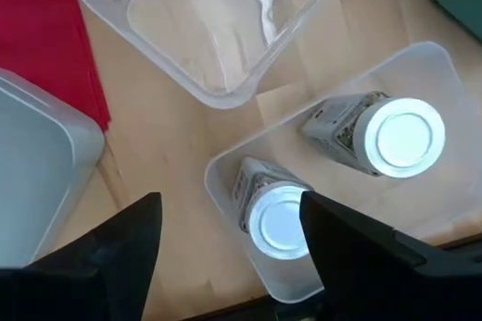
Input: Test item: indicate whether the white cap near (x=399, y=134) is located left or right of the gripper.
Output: The white cap near (x=399, y=134)? right.
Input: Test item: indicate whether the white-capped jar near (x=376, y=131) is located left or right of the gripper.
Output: The white-capped jar near (x=376, y=131)? right.
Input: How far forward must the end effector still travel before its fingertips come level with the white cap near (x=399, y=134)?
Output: Looks like 2.3 inches.
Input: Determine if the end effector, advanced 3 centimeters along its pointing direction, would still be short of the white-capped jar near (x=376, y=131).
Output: Yes
